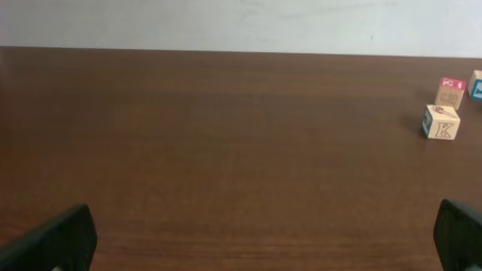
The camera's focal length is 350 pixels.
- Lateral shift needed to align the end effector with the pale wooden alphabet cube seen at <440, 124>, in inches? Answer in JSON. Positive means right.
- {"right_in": 7.9}
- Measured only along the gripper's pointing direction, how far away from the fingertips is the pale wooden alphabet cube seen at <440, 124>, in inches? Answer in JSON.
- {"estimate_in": 10.7}
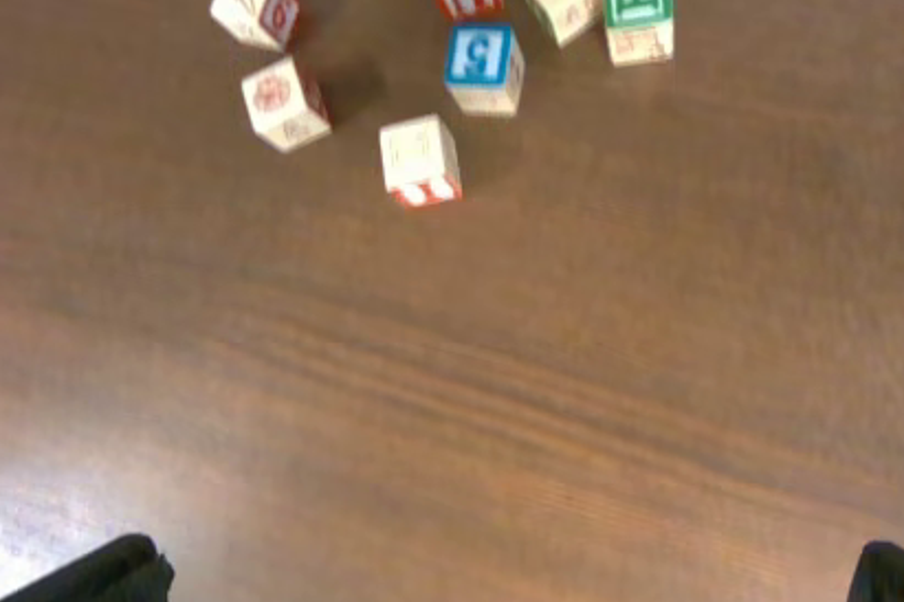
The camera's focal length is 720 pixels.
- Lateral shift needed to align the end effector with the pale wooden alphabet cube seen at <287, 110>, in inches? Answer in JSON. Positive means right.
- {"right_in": -4.4}
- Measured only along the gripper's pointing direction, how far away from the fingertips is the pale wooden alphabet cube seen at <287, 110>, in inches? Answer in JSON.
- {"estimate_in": 11.6}
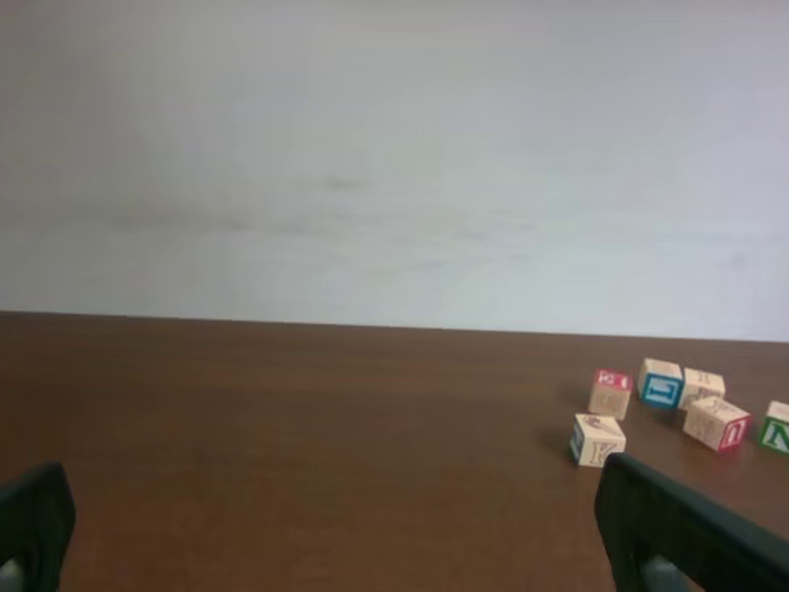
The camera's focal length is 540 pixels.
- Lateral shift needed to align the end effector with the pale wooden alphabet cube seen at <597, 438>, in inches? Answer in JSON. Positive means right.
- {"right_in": 7.8}
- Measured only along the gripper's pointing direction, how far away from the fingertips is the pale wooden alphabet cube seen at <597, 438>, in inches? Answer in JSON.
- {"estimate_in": 9.7}
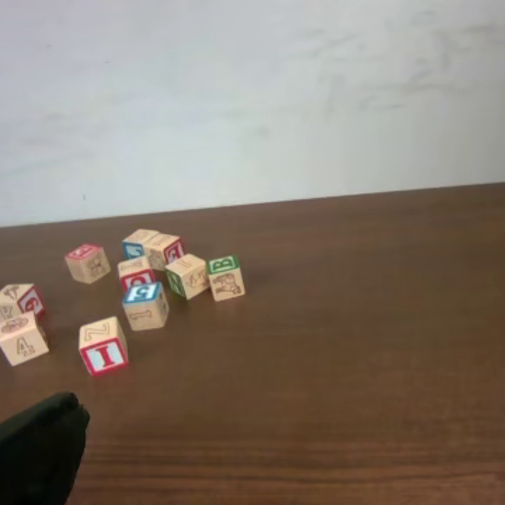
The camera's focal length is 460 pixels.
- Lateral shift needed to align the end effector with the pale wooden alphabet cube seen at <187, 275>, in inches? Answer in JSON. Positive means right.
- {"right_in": -4.3}
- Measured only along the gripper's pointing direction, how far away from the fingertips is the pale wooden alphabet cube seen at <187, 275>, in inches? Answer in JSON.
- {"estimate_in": 12.3}
